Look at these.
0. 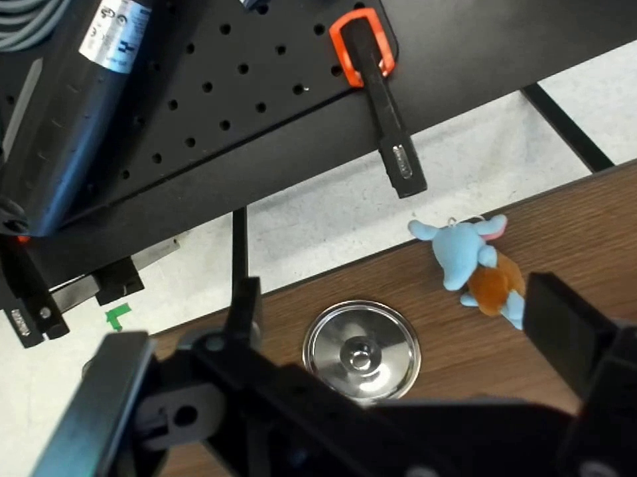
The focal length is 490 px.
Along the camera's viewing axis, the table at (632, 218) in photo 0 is 368 mm out.
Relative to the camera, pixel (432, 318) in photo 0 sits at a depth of 406 mm.
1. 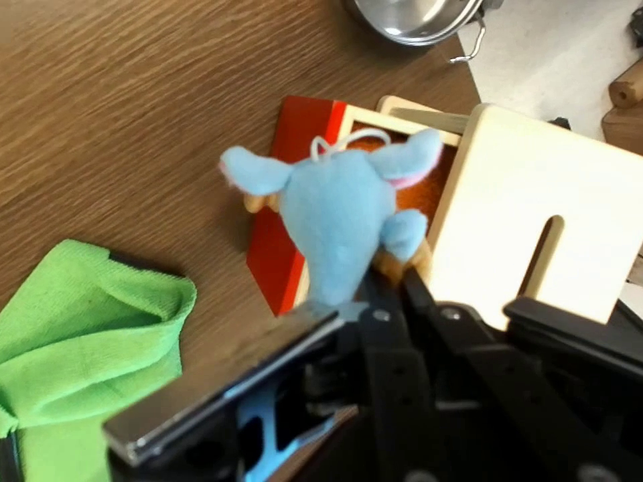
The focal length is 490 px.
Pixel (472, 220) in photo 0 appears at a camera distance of 353 mm.
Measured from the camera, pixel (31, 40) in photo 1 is 259 mm away.
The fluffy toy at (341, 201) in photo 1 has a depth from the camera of 150 mm.
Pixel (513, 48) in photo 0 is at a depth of 299 mm.
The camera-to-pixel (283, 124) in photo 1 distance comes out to 306 mm.
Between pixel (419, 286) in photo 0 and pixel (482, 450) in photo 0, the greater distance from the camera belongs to pixel (419, 286) in photo 0.
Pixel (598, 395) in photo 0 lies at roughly 92 mm from the camera.
